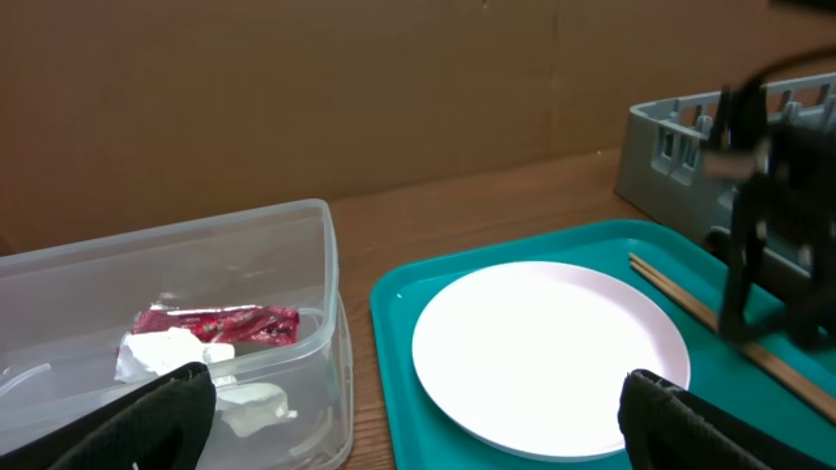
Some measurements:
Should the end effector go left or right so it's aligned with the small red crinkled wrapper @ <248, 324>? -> Left.
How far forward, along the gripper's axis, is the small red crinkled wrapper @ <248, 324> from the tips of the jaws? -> 19.4 centimetres from the fingertips.
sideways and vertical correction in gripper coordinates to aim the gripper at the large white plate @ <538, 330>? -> Aligning the claw with the large white plate @ <538, 330> in the tool frame takes 9.4 centimetres to the right and 14.0 centimetres down.
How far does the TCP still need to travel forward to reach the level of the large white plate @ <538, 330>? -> I'd say 19.5 centimetres.
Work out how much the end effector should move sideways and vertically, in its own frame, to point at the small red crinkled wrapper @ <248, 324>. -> Shift 13.2 centimetres to the left and 13.4 centimetres down.
